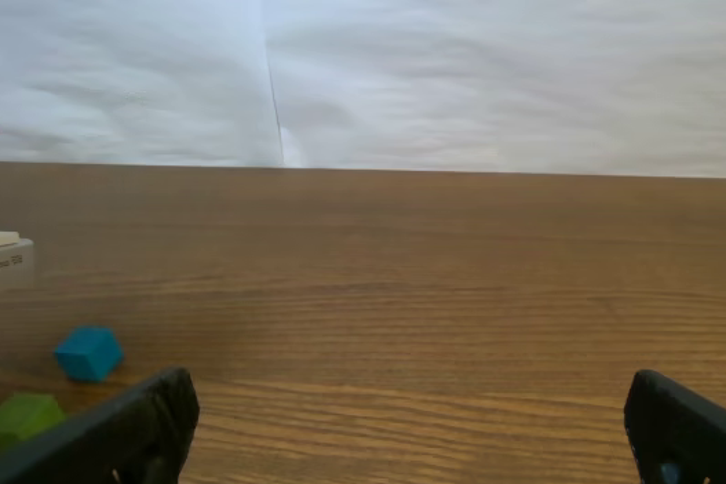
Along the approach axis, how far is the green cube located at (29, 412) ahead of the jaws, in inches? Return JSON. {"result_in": 4}
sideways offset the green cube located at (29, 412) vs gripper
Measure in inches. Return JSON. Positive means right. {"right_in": -9}
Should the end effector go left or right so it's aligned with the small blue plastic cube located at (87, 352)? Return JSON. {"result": "left"}
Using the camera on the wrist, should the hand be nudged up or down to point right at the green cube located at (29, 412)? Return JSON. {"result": "down"}
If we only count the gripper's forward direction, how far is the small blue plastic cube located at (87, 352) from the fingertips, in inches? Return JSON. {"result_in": 6}
